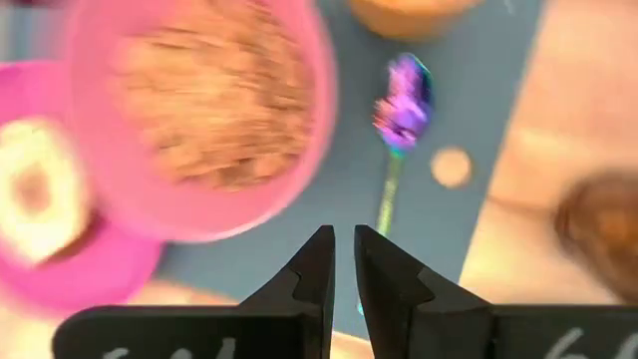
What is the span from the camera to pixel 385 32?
0.185m

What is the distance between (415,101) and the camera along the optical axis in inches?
7.63

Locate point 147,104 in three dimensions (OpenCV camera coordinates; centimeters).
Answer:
(-9.4, -4.4, 17.9)

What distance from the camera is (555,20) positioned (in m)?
0.175

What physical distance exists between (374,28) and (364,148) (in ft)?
0.228

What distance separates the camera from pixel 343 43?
7.61 inches

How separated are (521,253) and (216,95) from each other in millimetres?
207

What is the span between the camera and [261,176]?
0.184m

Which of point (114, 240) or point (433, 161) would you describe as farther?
point (114, 240)

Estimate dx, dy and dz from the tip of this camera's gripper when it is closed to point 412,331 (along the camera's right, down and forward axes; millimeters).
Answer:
(7, 10, -48)

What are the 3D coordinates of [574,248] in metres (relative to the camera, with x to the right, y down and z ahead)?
(0.160, 0.041, 0.198)

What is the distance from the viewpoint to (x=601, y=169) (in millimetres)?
187

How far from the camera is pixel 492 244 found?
206mm

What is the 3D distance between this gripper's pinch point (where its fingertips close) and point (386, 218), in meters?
0.109

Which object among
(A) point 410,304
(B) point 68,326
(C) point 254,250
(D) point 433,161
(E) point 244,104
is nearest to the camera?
(B) point 68,326

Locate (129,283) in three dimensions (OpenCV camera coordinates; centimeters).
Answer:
(-13.2, 7.1, 22.6)

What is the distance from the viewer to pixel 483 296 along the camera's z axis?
0.214 m

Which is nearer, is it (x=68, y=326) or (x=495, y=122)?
(x=68, y=326)

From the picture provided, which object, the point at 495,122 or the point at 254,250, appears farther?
the point at 254,250

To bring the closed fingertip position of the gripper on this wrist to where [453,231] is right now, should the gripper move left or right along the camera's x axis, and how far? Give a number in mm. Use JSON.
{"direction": "right", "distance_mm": 77}

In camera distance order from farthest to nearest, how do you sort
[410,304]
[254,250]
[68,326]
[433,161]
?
1. [254,250]
2. [433,161]
3. [410,304]
4. [68,326]

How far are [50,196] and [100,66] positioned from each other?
9.9 cm

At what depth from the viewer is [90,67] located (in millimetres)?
181

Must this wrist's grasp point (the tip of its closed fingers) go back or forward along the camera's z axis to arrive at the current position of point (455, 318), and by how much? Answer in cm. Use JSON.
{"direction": "back", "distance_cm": 6.3}

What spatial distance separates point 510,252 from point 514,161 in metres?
0.059

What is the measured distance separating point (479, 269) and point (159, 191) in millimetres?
208

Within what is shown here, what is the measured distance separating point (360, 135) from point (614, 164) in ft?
0.484
